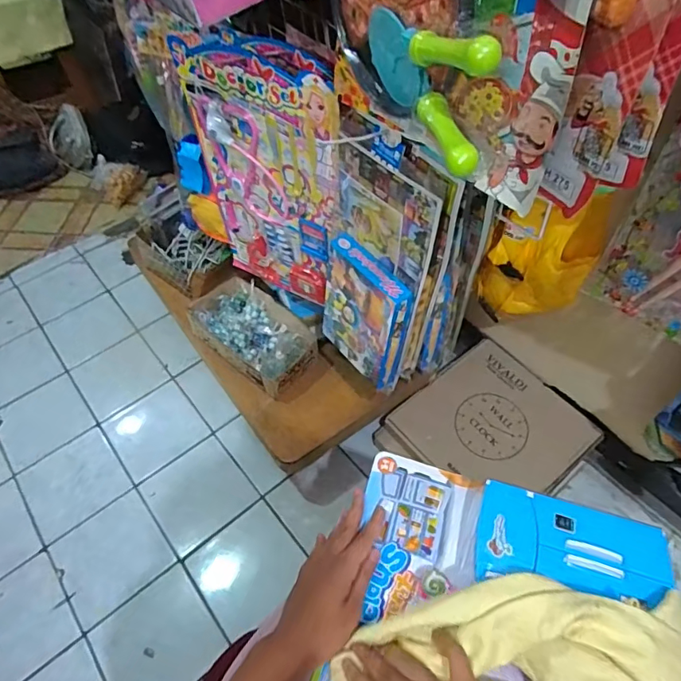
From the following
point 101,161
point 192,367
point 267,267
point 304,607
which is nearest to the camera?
point 304,607

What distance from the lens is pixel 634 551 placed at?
1.438 ft

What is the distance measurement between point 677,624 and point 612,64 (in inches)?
16.38

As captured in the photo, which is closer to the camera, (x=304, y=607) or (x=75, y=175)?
(x=304, y=607)

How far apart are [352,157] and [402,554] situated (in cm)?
46.0

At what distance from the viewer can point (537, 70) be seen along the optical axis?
33.5 cm

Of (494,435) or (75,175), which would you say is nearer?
(494,435)

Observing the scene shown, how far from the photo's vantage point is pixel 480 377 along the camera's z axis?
1.104 m

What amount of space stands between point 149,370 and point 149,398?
78mm

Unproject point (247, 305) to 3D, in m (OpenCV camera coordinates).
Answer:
(-0.211, -0.080, 1.119)

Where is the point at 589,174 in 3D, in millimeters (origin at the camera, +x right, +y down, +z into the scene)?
(193, -129, 383)

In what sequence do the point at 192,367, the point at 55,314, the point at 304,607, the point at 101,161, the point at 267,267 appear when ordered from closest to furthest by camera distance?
the point at 304,607 → the point at 267,267 → the point at 192,367 → the point at 55,314 → the point at 101,161

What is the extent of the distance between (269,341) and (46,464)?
0.584m

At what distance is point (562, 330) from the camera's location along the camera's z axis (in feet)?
3.143

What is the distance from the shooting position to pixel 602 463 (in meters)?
1.075

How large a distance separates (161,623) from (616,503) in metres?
0.924

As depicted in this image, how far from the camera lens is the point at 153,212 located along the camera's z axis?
119.2 cm

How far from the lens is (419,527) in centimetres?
48.7

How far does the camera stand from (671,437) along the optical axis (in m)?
0.824

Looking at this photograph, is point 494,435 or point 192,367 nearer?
point 494,435

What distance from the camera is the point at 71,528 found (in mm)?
1017

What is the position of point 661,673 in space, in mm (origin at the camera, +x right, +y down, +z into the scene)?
(228, 236, 351)

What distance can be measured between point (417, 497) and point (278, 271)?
23.15 inches
